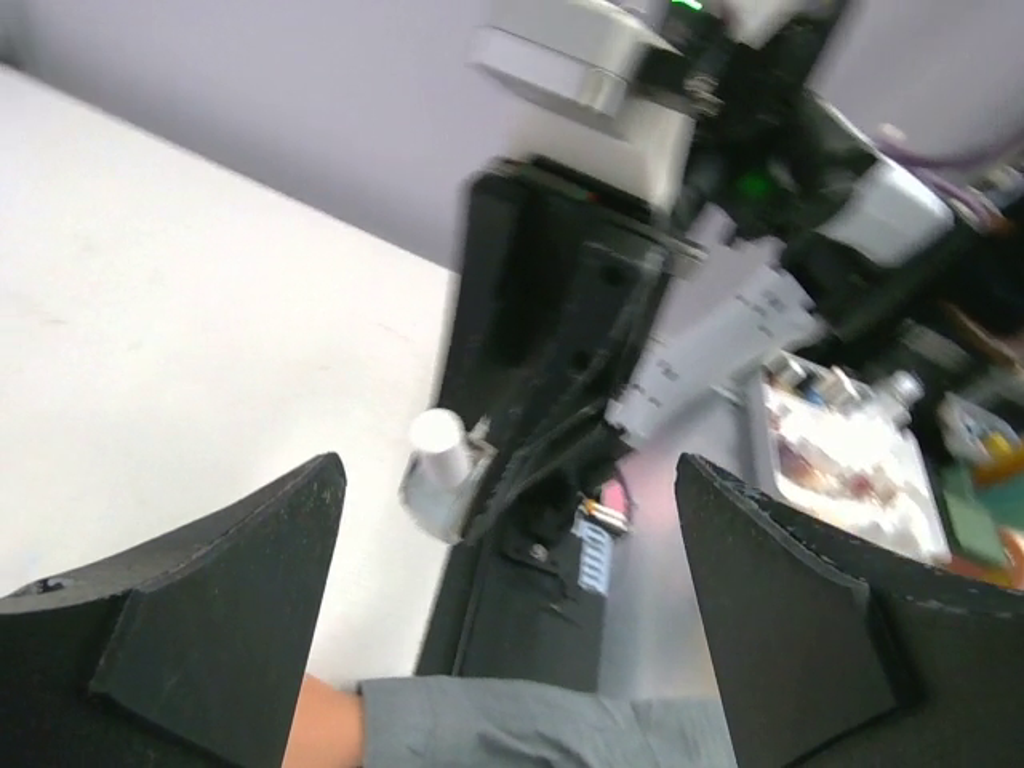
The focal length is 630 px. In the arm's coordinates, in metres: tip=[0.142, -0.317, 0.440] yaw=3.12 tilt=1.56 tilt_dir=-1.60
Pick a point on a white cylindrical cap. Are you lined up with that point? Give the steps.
White cylindrical cap: at (439, 431)
Going straight down, the gripper lands at: (294, 748)
Gap right in the image ≈ -0.009 m (measured parallel to the ground, though from here the point appears right of the landing spot)
Gap up in the image ≈ 0.033 m
Image right, in the arm's axes = (cos(yaw), sin(yaw)) = (cos(3.12), sin(3.12)) = (-1.000, 0.022)
Image up, in the arm's axes = (-sin(yaw), cos(yaw)) = (-0.022, -1.000)
Move = gap right * image right + gap up * image up = -0.009 * (-1.000, 0.022) + 0.033 * (-0.022, -1.000) = (0.008, -0.033) m
Goal = tip + move = (0.142, -0.317) + (0.008, -0.033) = (0.150, -0.350) m
Length of the move = sqrt(0.008^2 + (-0.033)^2) = 0.034 m
Lined up (within 0.02 m)? 0.034 >= 0.02, so no
